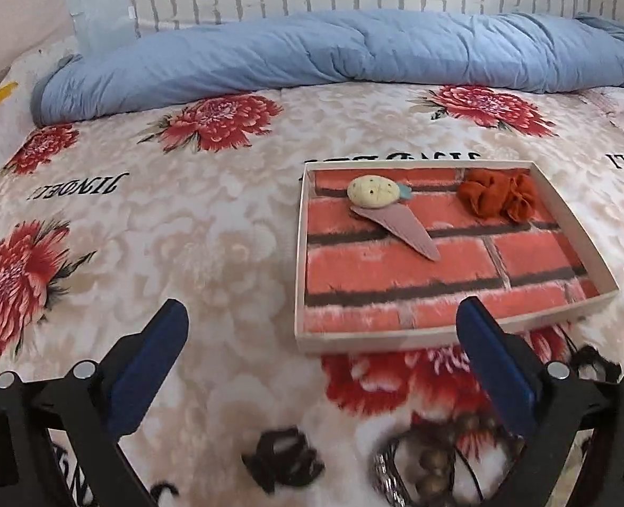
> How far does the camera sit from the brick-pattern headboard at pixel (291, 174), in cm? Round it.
No brick-pattern headboard in view, so I can't say.
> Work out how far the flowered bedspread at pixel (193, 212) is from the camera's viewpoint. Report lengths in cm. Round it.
About 40 cm.
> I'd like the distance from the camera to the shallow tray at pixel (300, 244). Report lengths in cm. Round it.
About 32 cm.
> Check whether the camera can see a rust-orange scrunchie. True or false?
True.
